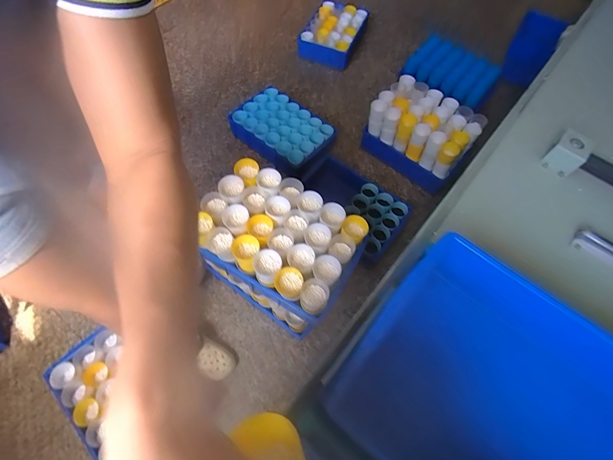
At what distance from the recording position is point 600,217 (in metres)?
0.602

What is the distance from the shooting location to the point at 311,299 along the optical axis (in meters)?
0.711

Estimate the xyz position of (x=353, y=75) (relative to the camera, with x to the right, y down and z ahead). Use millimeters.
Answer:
(221, -732, 1518)

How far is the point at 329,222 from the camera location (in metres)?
0.791

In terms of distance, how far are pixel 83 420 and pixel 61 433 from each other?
148mm

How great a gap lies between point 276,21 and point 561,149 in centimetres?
159.7

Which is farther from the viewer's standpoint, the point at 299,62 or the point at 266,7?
the point at 266,7

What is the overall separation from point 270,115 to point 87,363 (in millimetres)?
1036

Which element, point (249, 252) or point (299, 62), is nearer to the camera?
point (249, 252)

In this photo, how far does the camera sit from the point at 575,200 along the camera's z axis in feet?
2.033

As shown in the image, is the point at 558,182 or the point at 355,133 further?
the point at 355,133

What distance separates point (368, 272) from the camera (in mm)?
1125

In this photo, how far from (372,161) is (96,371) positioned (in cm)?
117.5

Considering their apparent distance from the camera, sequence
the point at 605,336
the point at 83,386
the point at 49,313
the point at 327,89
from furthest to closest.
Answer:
the point at 327,89
the point at 49,313
the point at 83,386
the point at 605,336

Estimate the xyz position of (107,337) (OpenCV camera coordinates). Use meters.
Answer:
(-0.572, 0.311, 0.921)

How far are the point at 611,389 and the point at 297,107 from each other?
1.221 m

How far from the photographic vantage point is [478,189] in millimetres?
787

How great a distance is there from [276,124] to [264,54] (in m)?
0.554

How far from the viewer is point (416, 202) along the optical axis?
124.6 cm

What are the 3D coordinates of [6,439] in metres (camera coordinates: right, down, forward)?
(-0.811, 0.566, 0.866)

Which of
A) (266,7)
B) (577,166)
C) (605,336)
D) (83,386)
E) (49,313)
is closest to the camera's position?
(605,336)

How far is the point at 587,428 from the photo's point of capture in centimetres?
43.4

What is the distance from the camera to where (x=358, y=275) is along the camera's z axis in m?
1.129
